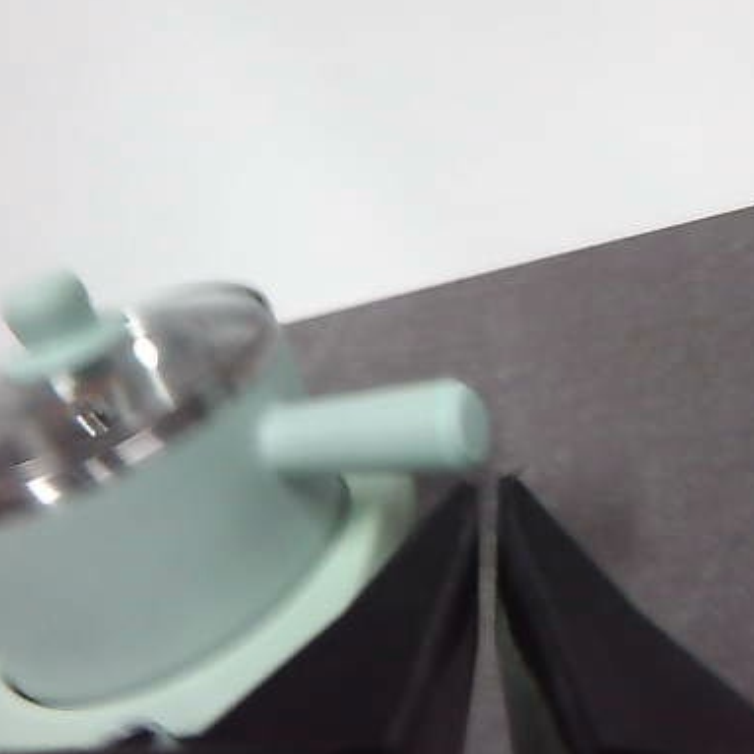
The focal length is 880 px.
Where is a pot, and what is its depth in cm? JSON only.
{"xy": [115, 501], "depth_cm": 30.1}
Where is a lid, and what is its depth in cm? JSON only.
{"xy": [105, 386], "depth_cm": 33.3}
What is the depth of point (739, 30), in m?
0.695
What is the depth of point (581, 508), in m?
0.435
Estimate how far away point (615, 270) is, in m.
0.701
